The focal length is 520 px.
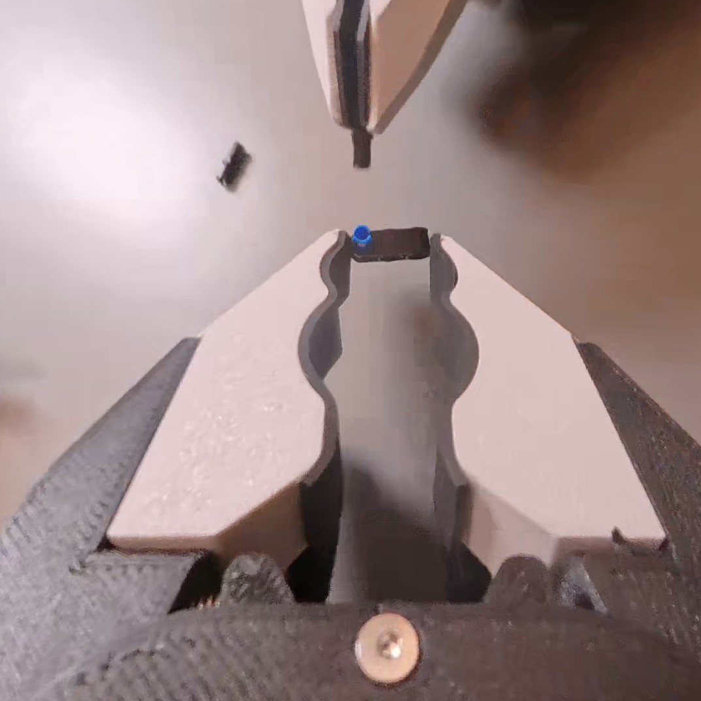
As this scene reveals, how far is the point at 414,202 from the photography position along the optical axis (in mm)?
170

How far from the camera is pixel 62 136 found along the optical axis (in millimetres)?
208

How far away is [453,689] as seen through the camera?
0.167ft

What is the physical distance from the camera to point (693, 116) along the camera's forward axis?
157 mm

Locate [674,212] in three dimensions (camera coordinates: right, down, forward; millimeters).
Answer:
(102, -45, 151)

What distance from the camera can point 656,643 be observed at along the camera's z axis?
0.052 meters

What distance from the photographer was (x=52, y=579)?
0.066 meters

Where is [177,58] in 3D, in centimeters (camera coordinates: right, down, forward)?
(-6.9, -12.2, 20.8)

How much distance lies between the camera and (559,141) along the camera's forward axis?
0.540 feet

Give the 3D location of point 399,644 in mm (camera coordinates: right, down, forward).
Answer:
(6, 28, 56)

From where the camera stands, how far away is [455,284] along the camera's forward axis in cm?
10.9

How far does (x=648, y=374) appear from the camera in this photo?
14.2 centimetres
